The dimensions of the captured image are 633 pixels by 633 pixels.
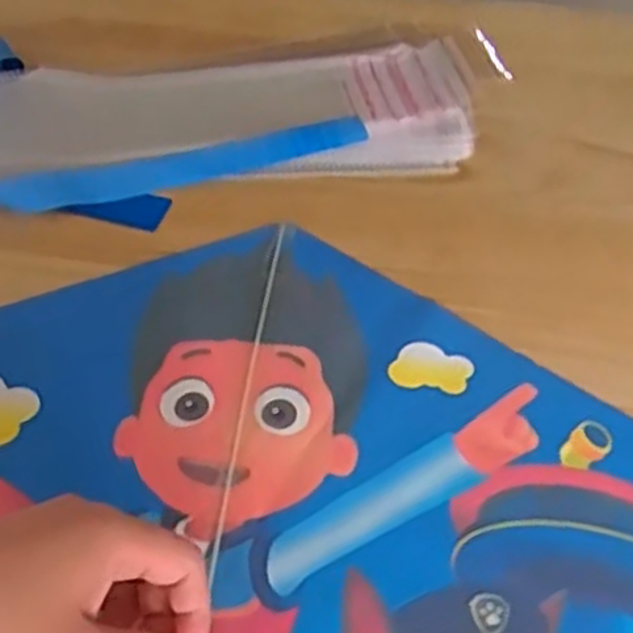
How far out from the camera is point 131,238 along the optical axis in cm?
60.7

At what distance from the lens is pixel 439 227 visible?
0.628 metres

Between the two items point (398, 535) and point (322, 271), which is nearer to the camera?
point (398, 535)

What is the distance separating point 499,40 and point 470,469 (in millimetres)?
434

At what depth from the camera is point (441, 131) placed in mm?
681

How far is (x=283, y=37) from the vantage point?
0.769 metres

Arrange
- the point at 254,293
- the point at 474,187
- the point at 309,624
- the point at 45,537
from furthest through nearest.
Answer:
1. the point at 474,187
2. the point at 254,293
3. the point at 309,624
4. the point at 45,537

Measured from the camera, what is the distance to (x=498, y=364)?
549 millimetres

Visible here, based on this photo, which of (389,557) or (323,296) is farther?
(323,296)

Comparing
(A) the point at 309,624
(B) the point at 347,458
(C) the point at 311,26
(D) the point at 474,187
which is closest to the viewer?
(A) the point at 309,624

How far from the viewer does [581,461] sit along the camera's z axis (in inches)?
19.86

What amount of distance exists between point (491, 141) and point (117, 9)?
0.357 meters

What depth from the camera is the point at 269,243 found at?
609 millimetres

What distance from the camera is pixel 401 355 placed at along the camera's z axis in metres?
0.546

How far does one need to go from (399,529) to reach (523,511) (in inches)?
2.60

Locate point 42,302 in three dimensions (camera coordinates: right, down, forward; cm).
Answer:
(-17.4, -0.9, 56.8)

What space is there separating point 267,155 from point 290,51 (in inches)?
5.27

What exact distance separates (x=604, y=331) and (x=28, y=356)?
1.155 feet

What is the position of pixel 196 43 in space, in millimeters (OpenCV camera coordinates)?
(-104, -237, 777)

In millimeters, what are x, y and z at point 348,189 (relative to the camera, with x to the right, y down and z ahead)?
(23, -91, 648)

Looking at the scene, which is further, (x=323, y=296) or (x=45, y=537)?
(x=323, y=296)

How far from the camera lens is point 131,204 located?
63.4cm

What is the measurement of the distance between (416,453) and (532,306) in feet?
0.460
